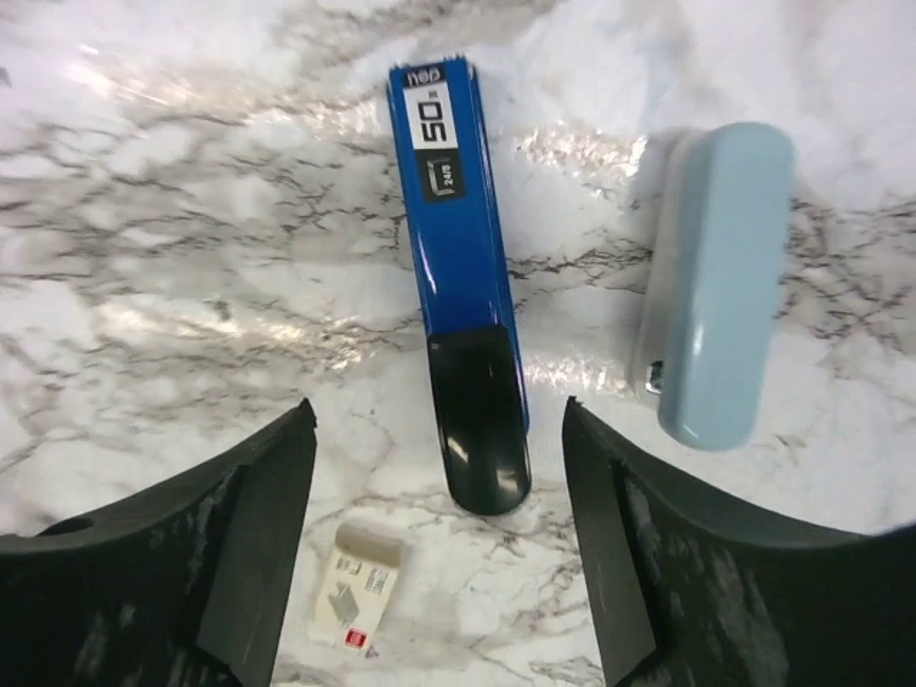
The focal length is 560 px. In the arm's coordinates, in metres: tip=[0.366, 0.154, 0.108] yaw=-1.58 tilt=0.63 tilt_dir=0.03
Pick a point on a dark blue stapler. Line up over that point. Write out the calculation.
Dark blue stapler: at (434, 99)
Going straight down, the gripper lands at: (444, 389)
Offset right in the picture ≈ -0.002 m
Offset up in the picture ≈ 0.086 m
Picture right, in the arm's axes = (cos(yaw), sin(yaw)) = (cos(-1.58), sin(-1.58)) = (-0.009, -1.000)
Picture up, in the arm's axes = (-sin(yaw), cos(yaw)) = (1.000, -0.009)
Move = offset right × picture right + offset up × picture up = -0.002 × (-0.009, -1.000) + 0.086 × (1.000, -0.009) = (0.086, 0.001) m
Goal = tip + move = (0.366, 0.154) + (0.086, 0.001) = (0.452, 0.155) m
Distance to move = √(0.086² + 0.001²) = 0.086 m
Already lined up (within 0.02 m)? 0.086 ≥ 0.02, so no
